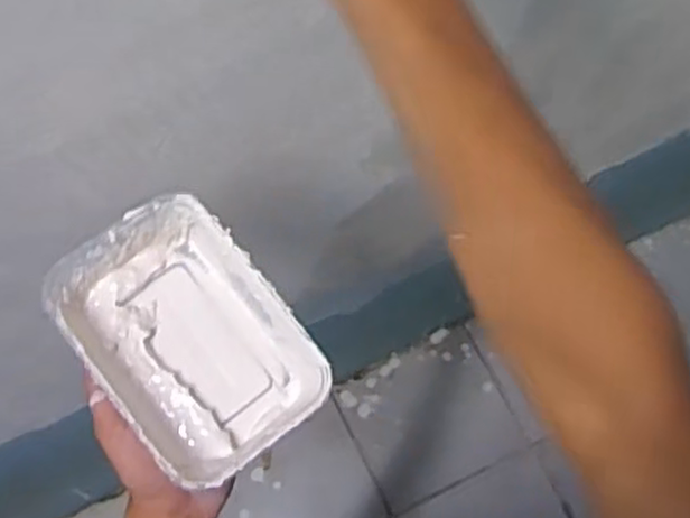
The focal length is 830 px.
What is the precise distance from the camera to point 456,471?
1.470 metres

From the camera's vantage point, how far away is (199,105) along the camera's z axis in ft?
1.846

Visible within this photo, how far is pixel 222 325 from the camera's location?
56.9 cm

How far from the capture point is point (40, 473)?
1375 mm

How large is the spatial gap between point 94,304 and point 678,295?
4.752ft

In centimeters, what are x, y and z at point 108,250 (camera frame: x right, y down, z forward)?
(-15.4, -0.5, 53.8)

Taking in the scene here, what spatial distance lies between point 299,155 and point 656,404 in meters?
0.445

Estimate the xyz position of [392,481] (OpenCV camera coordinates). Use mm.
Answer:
(84, 392, 1460)

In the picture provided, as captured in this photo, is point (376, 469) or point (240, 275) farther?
point (376, 469)

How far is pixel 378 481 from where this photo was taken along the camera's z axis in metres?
1.459

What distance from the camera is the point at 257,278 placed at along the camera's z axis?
21.01 inches

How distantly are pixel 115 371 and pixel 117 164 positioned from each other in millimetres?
152

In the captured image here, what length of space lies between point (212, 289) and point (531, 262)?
0.272 m

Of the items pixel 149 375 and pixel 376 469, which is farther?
pixel 376 469

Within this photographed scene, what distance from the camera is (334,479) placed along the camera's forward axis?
151.9cm

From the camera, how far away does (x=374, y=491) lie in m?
1.509

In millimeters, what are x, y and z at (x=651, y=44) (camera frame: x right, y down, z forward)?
(299, -209, 807)

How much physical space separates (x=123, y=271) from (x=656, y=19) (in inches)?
21.06

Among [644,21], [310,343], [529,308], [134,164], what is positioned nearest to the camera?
[529,308]

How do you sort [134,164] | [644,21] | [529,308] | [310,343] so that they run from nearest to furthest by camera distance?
[529,308] → [310,343] → [134,164] → [644,21]

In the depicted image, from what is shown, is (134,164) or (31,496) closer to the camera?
(134,164)

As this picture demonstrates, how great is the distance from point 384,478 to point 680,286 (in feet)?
2.450

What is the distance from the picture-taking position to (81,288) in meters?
0.543
